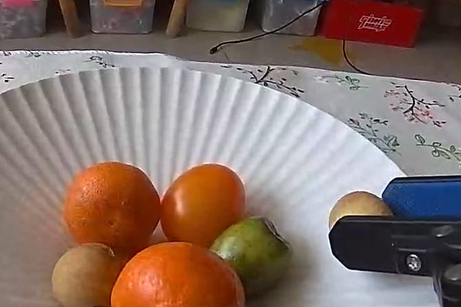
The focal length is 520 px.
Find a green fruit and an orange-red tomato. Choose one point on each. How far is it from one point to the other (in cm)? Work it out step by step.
Green fruit: at (252, 256), depth: about 17.9 cm
Orange-red tomato: at (203, 204), depth: about 19.6 cm
Offset in the image plane: about 2.4 cm
Depth offset = 19.6 - 17.9 = 1.7 cm
Straight-line distance = sqrt(offset in the image plane^2 + depth offset^2) = sqrt(2.4^2 + 1.7^2) = 2.9 cm
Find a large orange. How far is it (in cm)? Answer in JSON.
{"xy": [177, 304], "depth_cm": 14.1}
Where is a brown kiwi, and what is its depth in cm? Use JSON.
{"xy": [83, 280], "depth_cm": 17.0}
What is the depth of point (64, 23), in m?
1.092
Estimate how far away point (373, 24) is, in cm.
120.3
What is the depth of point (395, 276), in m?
0.177
